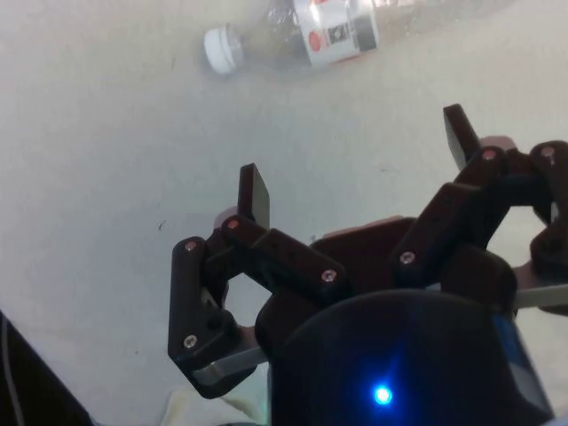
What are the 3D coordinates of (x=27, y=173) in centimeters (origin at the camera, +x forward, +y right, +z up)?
(50.8, -24.0, 4.6)

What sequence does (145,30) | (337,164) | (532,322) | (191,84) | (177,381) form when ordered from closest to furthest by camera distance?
1. (145,30)
2. (191,84)
3. (337,164)
4. (532,322)
5. (177,381)

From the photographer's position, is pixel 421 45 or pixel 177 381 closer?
pixel 421 45

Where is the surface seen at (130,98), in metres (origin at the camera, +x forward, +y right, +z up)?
(0.459, -0.131, 0.105)

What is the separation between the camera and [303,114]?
0.47 m

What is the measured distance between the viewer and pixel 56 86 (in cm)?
45.3

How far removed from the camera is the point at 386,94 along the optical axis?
0.46 m

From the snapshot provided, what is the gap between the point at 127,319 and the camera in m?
0.64

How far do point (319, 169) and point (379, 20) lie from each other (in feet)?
0.56

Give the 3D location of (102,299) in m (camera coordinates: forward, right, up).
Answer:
(0.616, -0.208, -0.087)

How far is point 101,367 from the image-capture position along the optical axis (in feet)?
2.29

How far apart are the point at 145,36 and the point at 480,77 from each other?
10.68 inches

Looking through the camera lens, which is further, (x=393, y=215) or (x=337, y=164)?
(x=393, y=215)

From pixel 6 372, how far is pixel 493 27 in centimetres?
60.7

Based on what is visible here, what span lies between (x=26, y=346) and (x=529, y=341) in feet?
2.01

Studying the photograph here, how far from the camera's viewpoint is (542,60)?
17.16 inches

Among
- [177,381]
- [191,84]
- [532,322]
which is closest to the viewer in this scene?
[191,84]

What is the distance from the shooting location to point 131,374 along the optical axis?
2.320 feet

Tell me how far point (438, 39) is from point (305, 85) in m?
0.11

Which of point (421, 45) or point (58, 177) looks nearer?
point (421, 45)

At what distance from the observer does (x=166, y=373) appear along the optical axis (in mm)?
704

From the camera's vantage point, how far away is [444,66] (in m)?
0.44

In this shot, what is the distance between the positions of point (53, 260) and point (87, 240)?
50 mm
